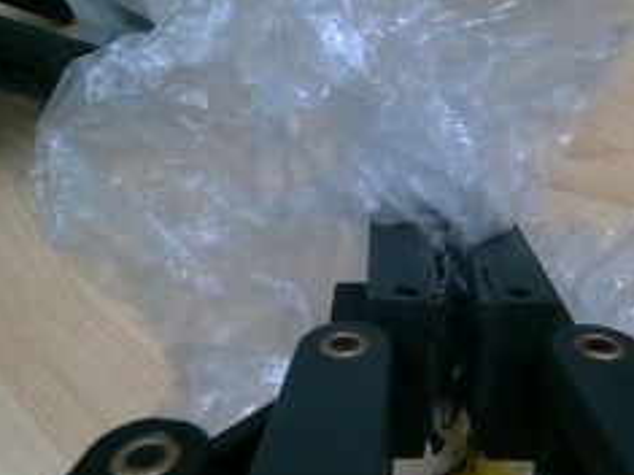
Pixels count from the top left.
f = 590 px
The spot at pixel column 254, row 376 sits 13.8 cm from the camera.
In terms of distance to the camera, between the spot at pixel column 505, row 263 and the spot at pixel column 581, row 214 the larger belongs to the spot at pixel column 581, row 214.
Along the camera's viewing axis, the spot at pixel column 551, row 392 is 6.9 cm out.
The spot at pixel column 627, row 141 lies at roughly 18.5 cm from the camera.
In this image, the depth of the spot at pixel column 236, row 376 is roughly 14.1 cm.
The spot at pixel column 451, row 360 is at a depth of 9.3 cm.
